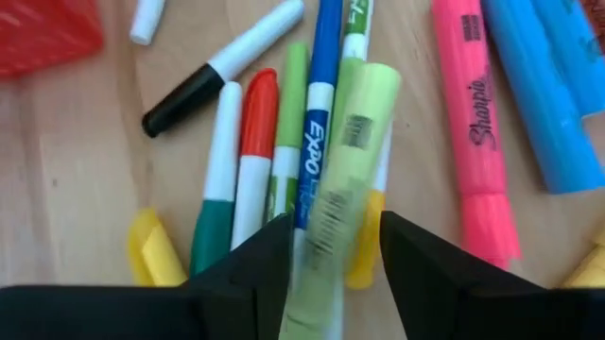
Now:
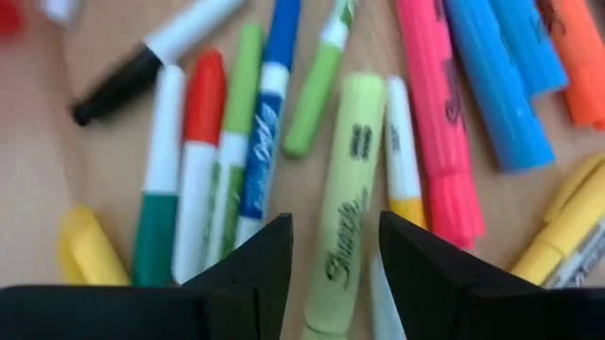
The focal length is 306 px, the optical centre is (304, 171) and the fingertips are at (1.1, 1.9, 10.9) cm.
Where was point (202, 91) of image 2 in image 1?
[257, 107]
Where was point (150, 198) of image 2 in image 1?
[208, 205]
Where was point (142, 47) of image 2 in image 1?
[204, 66]
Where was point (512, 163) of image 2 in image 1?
[559, 186]
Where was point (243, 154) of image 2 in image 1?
[295, 167]
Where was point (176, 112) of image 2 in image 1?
[233, 127]
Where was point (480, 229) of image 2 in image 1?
[516, 248]
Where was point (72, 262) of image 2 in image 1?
[140, 260]
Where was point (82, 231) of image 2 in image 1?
[148, 233]
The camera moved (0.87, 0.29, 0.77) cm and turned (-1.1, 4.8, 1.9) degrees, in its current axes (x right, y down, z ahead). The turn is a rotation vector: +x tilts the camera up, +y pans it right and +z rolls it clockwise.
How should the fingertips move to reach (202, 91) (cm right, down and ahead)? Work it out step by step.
Same point in image 1: (257, 107)
Lens distortion: small
With the camera's turn undone = (257, 107) rotated by (1.1, -4.8, -1.9) degrees = (228, 102)
Parallax in x = 228 − 202 = 26 px
Pixels from centre = 228 − 304 = -76 px
Depth = (focal length × move right − pixels from centre × move ahead) / parallax = (306 × 0.87 − (-76) × 0.77) / 26 = (266.22 − (-58.52)) / 26 = 324.74 / 26 = 12.5 cm
Right of the camera = (x − centre x) × depth / focal length = (202 − 304) × 12.5 / 306 = -4.2 cm
Down from the camera = (y − centre y) × depth / focal length = (91 − 171) × 12.5 / 306 = -3.3 cm
From the fingertips = (right, down, depth) − fingertips = (-4.2, -3.3, 12.5) − (1.1, 1.9, 10.9) = (-5.3, -5.2, 1.6) cm
Between the fingers? no
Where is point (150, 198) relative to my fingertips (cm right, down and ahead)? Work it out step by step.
Same point in image 1: (208, 205)
Lens distortion: small
With the camera's turn undone = (208, 205) rotated by (1.1, -4.8, -1.9) degrees = (180, 204)
Parallax in x = 180 − 150 = 30 px
Pixels from centre = 180 − 304 = -124 px
Depth = (focal length × move right − pixels from centre × move ahead) / parallax = (306 × 0.87 − (-124) × 0.77) / 30 = (266.22 − (-95.48)) / 30 = 361.7 / 30 = 12.1 cm
Right of the camera = (x − centre x) × depth / focal length = (150 − 304) × 12.1 / 306 = -6.1 cm
Down from the camera = (y − centre y) × depth / focal length = (198 − 171) × 12.1 / 306 = 1.1 cm
From the fingertips = (right, down, depth) − fingertips = (-6.1, 1.1, 12.1) − (1.1, 1.9, 10.9) = (-7.2, -0.8, 1.2) cm
Between the fingers? no
